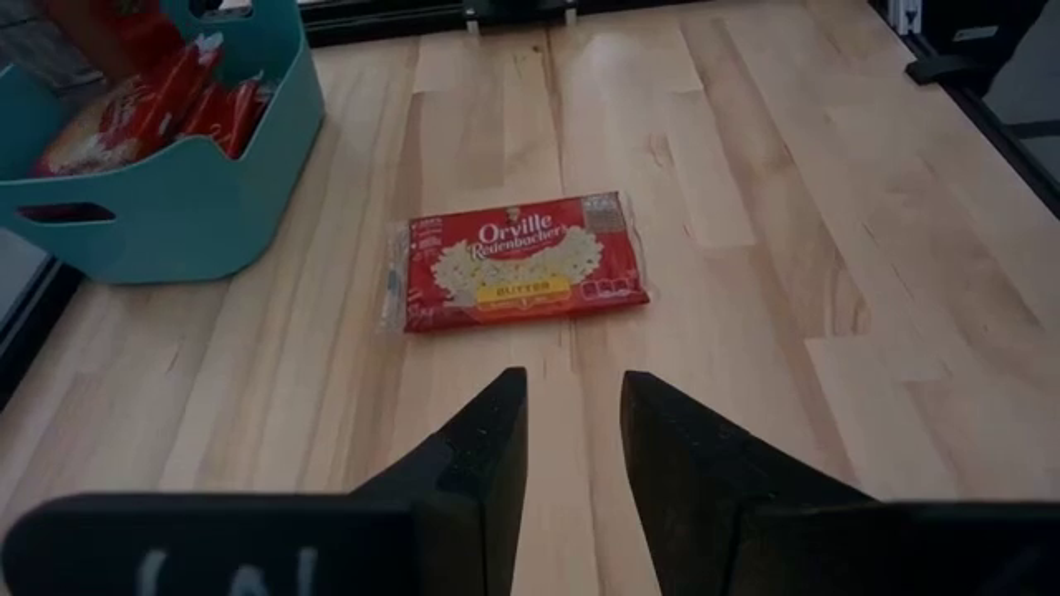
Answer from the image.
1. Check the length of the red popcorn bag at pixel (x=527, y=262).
approximately 17.2cm
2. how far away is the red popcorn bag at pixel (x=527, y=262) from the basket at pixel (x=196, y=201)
approximately 21.9cm
